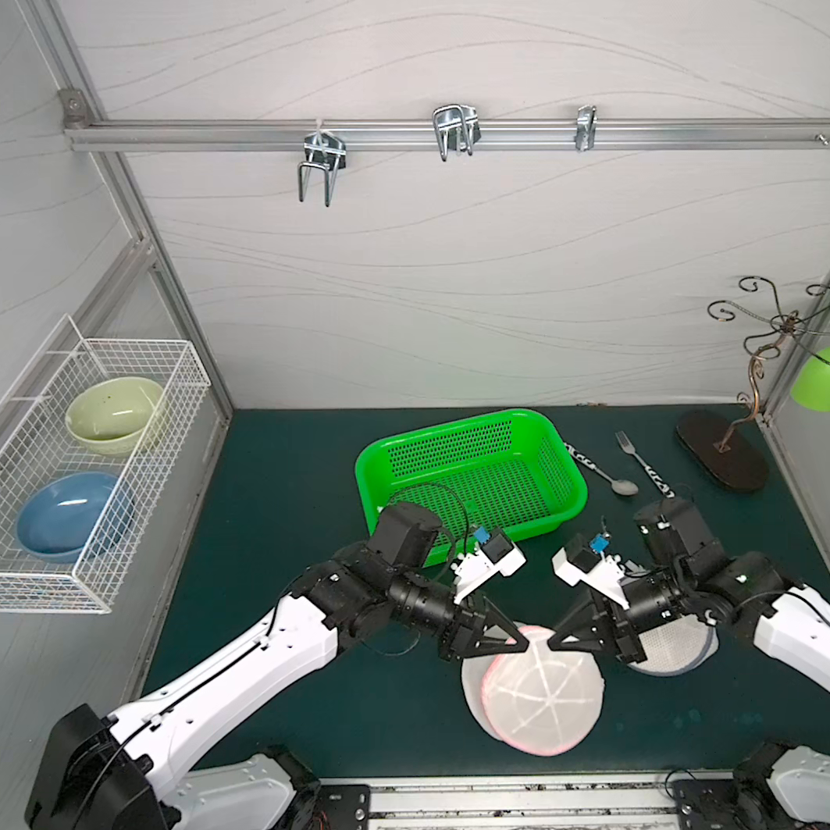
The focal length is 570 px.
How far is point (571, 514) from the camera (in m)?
0.956
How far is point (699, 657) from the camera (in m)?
0.837
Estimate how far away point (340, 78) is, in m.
0.793
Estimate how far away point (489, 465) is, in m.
1.140
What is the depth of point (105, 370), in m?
0.806
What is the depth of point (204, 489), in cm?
113.0
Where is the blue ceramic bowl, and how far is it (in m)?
(58, 518), 0.663 m
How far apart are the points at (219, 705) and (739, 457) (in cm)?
102.4
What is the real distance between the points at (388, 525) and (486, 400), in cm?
69.8
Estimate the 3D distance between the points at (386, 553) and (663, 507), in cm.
30.7
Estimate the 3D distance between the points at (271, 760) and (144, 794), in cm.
29.0
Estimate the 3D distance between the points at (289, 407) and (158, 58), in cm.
64.7
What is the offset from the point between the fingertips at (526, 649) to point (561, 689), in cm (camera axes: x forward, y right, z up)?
0.9, 4.2, -5.0
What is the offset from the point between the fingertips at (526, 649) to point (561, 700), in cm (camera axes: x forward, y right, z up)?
1.0, 4.2, -6.4
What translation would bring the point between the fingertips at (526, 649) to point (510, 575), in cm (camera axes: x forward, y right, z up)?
-2.9, -2.1, 9.3
